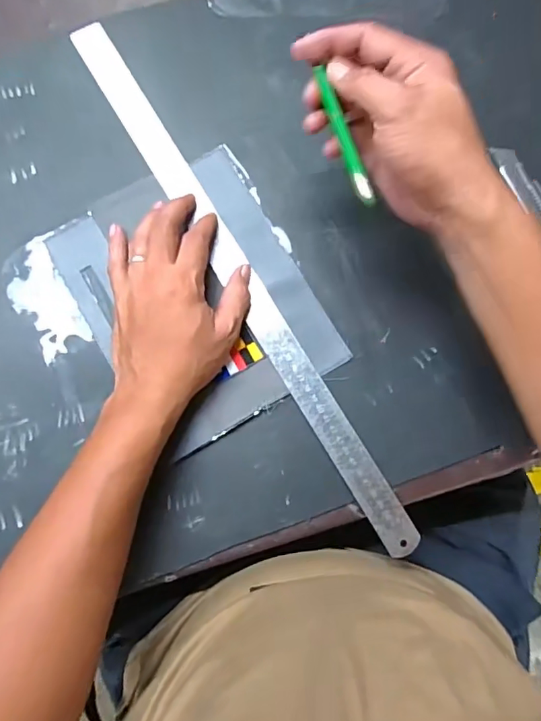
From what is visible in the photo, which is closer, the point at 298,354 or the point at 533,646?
the point at 298,354

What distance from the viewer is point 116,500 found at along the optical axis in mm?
330

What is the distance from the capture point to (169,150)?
1.421 feet

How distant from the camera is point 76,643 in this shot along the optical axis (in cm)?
30.2

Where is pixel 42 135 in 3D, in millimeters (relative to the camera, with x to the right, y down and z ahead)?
(-201, -199, 435)

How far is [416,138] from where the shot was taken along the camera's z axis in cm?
29.0

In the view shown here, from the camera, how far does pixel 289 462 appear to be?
1.312 feet

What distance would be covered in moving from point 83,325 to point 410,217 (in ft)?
0.894

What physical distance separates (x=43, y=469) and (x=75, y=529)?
0.344 ft

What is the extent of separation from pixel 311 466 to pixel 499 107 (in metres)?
0.385

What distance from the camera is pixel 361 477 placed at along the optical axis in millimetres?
395

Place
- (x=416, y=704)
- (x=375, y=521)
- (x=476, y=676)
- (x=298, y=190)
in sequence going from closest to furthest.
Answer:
(x=416, y=704) → (x=476, y=676) → (x=375, y=521) → (x=298, y=190)

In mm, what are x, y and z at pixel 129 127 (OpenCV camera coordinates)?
(-124, -206, 435)

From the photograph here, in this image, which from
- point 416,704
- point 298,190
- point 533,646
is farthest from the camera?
point 533,646

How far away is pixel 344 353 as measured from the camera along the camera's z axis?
411 mm

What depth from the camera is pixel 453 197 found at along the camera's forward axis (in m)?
0.300

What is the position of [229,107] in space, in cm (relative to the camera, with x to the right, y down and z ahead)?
(-3.7, -22.9, 44.7)

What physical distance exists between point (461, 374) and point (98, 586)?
0.316 metres

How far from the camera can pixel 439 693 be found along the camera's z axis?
27.8cm

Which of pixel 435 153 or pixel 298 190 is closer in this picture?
pixel 435 153

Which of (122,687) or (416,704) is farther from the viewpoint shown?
(122,687)

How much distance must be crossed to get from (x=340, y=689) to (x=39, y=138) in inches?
18.68

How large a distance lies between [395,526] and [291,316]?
189 millimetres
